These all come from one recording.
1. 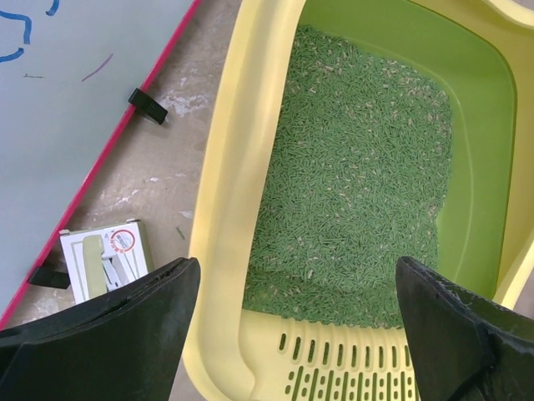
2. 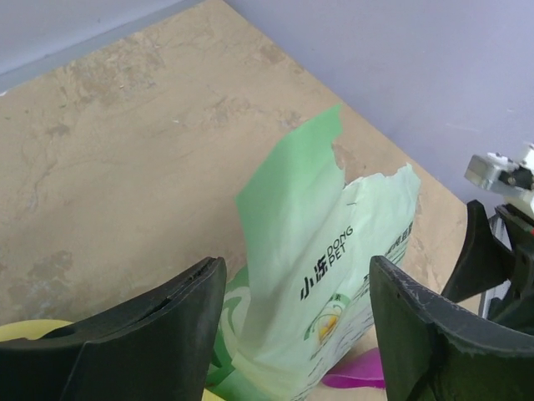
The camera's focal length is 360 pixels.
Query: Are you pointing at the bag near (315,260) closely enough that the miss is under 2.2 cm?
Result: Nope
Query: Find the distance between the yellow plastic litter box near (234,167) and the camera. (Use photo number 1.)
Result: 22.1 cm
